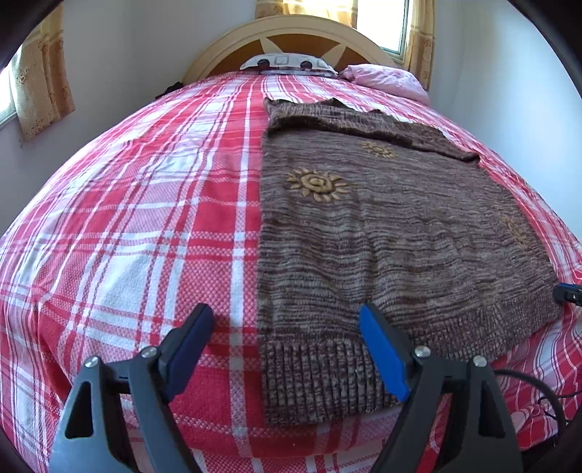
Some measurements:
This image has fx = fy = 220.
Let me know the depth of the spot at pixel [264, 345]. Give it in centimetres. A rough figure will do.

10 cm

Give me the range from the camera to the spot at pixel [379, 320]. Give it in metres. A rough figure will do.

0.09 m

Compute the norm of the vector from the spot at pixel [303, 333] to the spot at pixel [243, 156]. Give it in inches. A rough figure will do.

8 in

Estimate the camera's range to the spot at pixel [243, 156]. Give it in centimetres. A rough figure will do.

24 cm

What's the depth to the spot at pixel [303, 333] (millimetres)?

104 mm

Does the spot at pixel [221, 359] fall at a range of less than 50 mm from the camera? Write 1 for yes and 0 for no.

0

